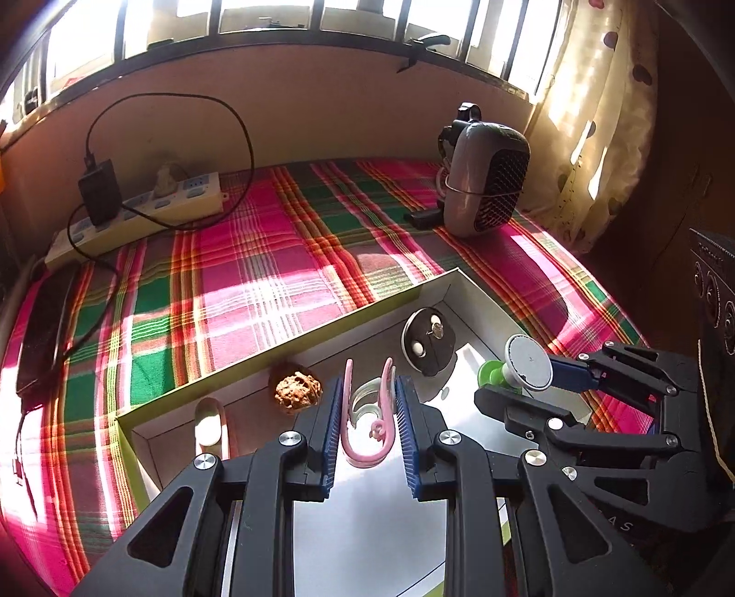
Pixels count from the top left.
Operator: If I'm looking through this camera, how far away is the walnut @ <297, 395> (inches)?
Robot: 5.3 in.
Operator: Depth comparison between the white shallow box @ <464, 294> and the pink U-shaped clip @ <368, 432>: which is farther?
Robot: The white shallow box.
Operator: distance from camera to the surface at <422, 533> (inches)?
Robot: 4.5 in.
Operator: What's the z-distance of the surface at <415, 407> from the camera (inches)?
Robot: 3.7 in.
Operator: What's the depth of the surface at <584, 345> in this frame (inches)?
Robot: 8.8 in.
